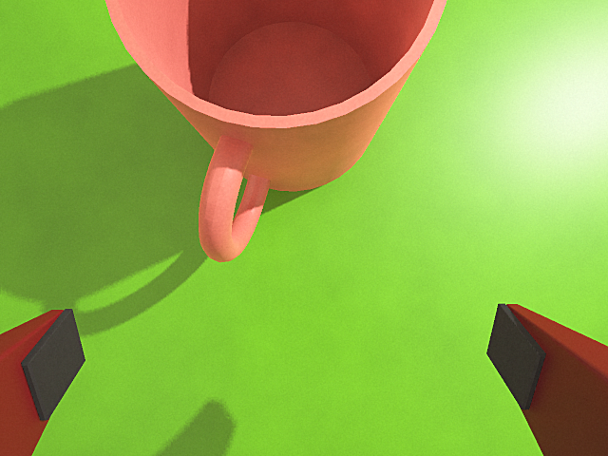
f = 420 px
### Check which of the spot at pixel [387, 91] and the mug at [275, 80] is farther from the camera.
the mug at [275, 80]

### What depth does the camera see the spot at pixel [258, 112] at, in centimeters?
~20.8 cm

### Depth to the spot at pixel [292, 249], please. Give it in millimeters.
~208 mm

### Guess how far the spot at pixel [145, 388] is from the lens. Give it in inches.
~8.1 in

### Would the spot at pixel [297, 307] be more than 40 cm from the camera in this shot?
no

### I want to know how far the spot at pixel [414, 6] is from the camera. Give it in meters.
~0.129 m

